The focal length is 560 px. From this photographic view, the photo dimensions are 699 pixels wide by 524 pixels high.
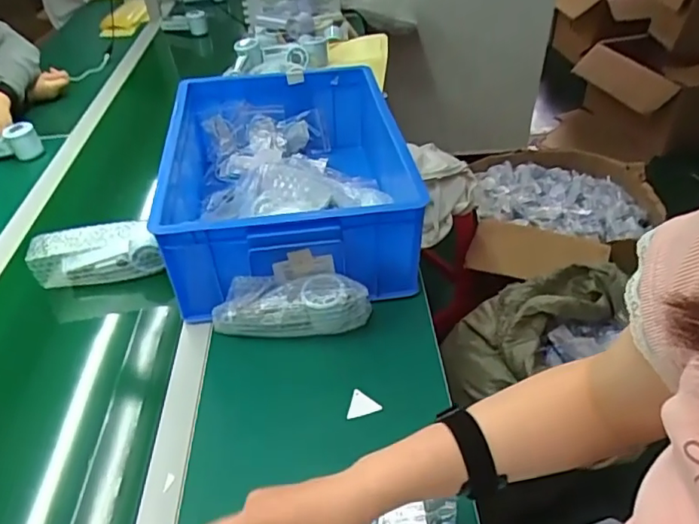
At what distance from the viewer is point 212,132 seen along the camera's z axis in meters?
1.023

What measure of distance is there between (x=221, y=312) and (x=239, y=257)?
7.8cm

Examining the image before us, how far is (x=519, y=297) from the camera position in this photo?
115.5cm

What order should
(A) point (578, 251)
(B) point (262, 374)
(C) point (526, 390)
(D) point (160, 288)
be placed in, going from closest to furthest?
(C) point (526, 390)
(B) point (262, 374)
(D) point (160, 288)
(A) point (578, 251)

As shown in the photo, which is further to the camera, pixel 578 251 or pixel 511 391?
pixel 578 251

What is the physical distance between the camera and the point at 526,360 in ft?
3.225

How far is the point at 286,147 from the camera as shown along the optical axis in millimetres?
1043

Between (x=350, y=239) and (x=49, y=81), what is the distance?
100.6 centimetres

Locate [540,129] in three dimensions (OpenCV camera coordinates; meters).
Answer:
(0.848, -0.591, 2.473)

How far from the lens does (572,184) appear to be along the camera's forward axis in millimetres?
1606

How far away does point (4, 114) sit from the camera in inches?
42.77

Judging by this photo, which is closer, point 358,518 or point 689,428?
point 689,428

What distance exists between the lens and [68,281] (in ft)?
2.694

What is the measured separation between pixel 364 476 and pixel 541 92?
92.08 inches

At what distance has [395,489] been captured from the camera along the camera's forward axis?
39.4 cm

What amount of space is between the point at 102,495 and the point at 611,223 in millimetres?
1357

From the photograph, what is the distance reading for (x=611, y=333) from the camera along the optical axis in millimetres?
1134

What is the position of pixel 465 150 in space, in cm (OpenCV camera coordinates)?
(45.0, -43.2, 216.4)

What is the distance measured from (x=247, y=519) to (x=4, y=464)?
735 millimetres

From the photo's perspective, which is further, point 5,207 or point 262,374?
point 5,207

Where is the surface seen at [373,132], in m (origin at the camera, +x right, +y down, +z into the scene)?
(0.042, -0.227, 0.979)

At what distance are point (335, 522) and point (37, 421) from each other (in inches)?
29.07

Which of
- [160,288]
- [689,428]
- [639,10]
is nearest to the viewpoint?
[689,428]
